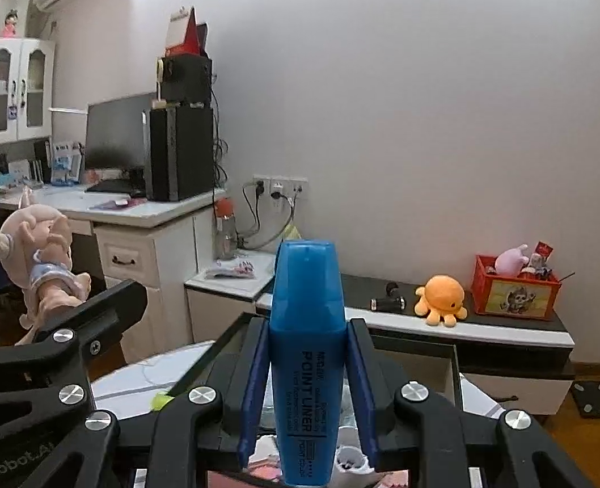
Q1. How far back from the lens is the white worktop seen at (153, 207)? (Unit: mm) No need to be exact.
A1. 1185mm

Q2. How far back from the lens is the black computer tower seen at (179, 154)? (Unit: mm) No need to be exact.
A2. 1231mm

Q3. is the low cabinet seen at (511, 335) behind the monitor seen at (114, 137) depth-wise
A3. No

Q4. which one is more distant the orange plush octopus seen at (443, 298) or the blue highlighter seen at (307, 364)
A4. The orange plush octopus

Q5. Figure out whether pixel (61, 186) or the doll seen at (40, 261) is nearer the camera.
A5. The doll seen at (40, 261)

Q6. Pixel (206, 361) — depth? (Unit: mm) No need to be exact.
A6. 364mm

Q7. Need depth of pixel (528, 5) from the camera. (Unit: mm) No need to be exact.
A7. 932mm

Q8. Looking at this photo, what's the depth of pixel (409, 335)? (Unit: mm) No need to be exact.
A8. 1063mm

